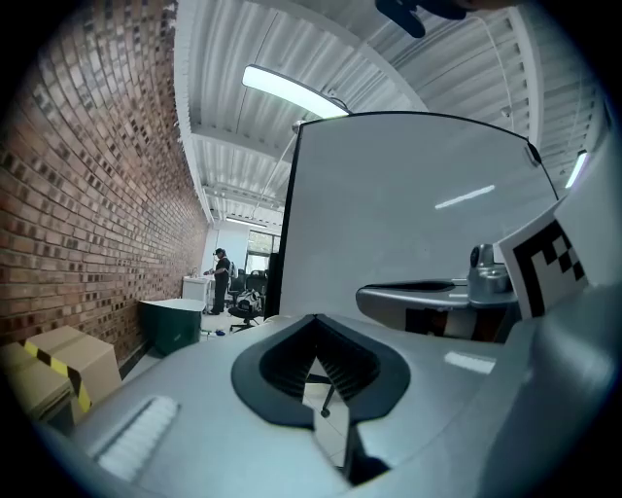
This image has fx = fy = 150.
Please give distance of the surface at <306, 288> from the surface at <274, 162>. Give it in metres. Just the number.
2.65
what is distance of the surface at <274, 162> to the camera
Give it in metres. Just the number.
2.38
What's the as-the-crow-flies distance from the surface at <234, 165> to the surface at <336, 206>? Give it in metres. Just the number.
2.88
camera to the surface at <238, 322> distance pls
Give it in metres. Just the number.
2.59
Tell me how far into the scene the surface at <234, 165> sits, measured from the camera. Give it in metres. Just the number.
2.39
